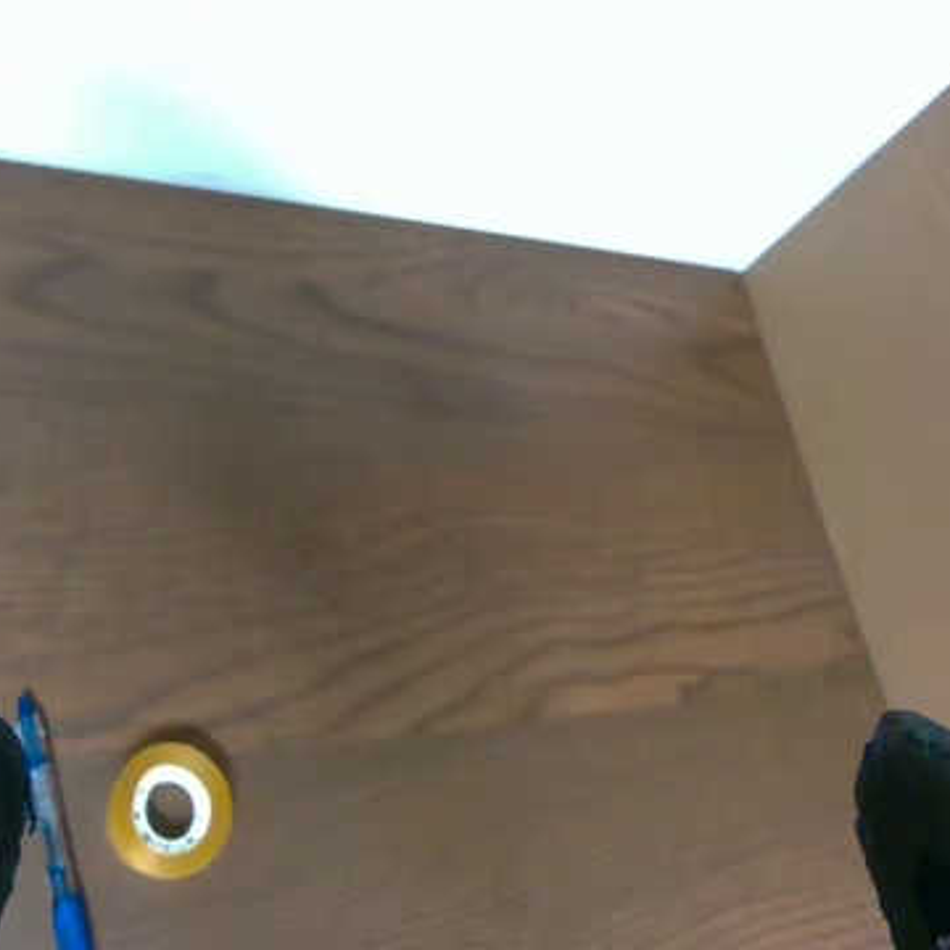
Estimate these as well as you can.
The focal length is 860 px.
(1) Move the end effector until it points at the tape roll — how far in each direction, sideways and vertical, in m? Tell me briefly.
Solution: 0.121 m to the left and 0.238 m down, roughly.
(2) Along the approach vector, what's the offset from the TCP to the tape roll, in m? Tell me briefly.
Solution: Around 0.199 m to go.
